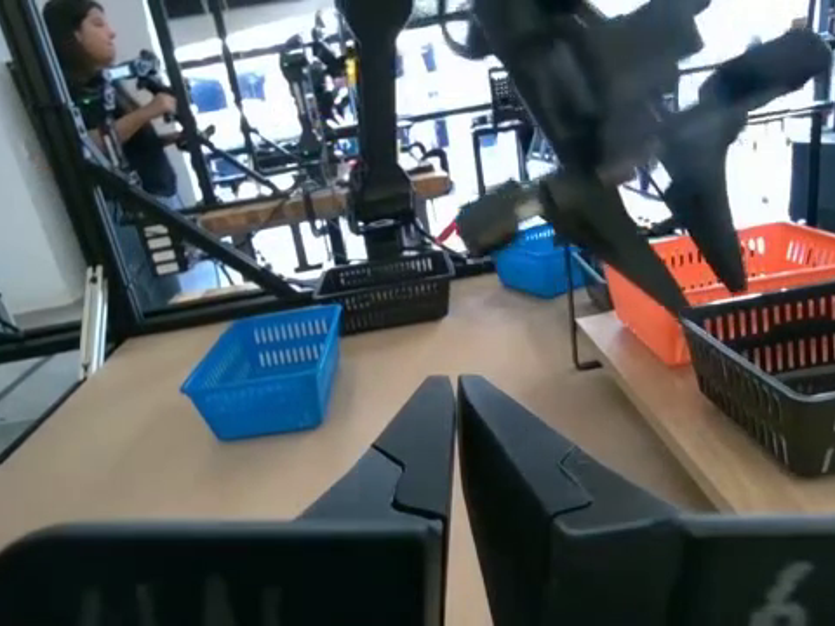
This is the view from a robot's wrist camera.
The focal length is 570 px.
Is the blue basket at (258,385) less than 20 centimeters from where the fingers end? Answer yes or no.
No
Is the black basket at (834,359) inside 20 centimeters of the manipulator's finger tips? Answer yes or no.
No
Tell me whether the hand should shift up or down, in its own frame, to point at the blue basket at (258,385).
Down
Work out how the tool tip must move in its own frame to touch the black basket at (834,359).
26.3 centimeters to the right, 10.0 centimeters down, 23.7 centimeters forward
